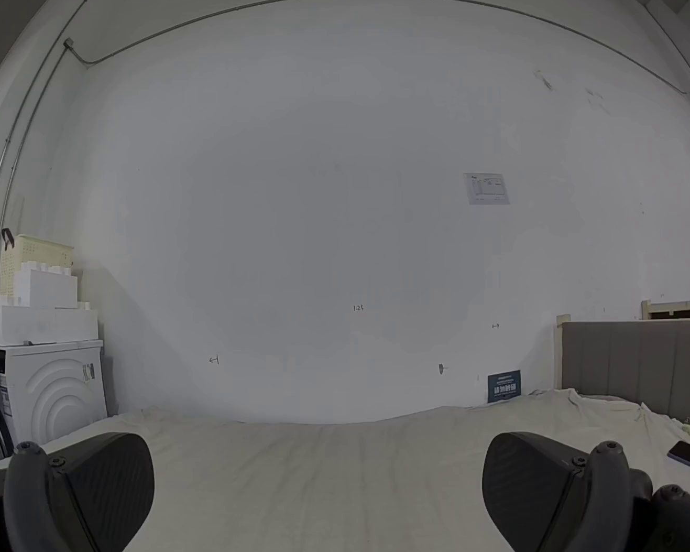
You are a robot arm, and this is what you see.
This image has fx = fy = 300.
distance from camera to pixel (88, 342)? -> 39.2 inches
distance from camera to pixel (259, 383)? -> 46.0 inches
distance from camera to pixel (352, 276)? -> 48.7 inches
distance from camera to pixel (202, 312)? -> 47.9 inches
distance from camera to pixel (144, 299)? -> 48.2 inches
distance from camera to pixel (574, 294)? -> 48.0 inches
